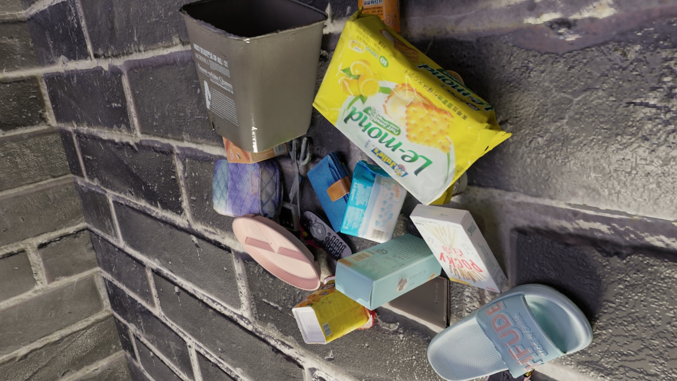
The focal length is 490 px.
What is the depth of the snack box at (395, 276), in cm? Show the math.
Endpoints: (338, 290), (428, 245)
Actual size ~ 15.4 cm
Apparent size = sqrt((428 - 338)**2 + (290 - 245)**2) = 101 px
Distance = focal length * actual size / apparent size = 490 * 15.4 / 101 = 74.7 cm
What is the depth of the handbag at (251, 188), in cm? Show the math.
Endpoints: (211, 188), (282, 188)
Actual size ~ 15.6 cm
Apparent size = 282 - 211 = 71 px
Distance = focal length * actual size / apparent size = 490 * 15.6 / 71 = 107.7 cm
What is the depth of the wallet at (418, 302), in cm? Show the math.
Endpoints: (388, 303), (448, 303)
Actual size ~ 10.3 cm
Apparent size = 448 - 388 = 60 px
Distance = focal length * actual size / apparent size = 490 * 10.3 / 60 = 84.1 cm
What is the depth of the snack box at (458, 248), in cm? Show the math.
Endpoints: (417, 205), (500, 292)
Actual size ~ 16.9 cm
Apparent size = sqrt((500 - 417)**2 + (292 - 205)**2) = 120 px
Distance = focal length * actual size / apparent size = 490 * 16.9 / 120 = 69.0 cm
